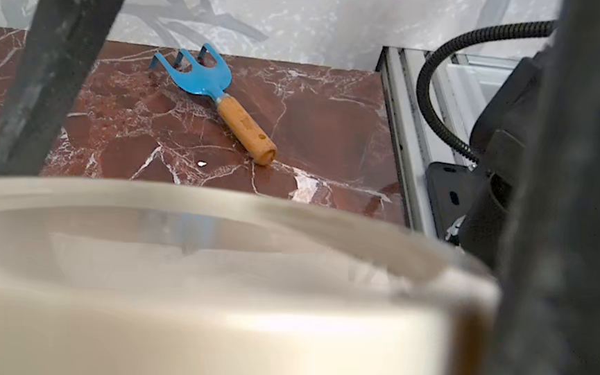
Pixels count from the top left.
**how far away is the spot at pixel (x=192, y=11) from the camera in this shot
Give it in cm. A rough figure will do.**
about 61 cm

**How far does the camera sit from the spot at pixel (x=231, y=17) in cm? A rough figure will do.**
about 62 cm

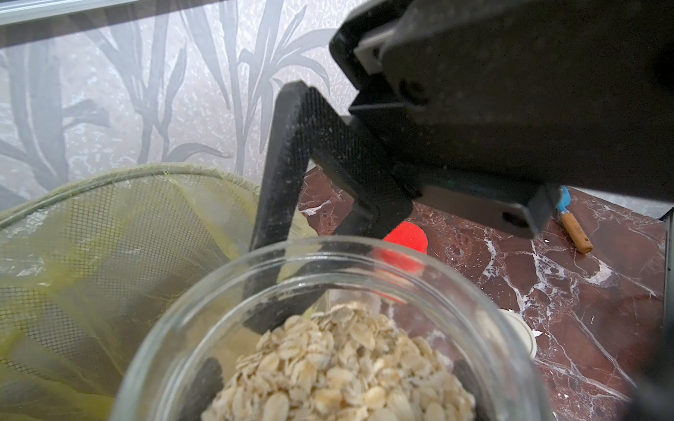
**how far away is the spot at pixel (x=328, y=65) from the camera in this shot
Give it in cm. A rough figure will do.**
about 67 cm

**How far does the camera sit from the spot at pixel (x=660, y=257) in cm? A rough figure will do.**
about 49 cm

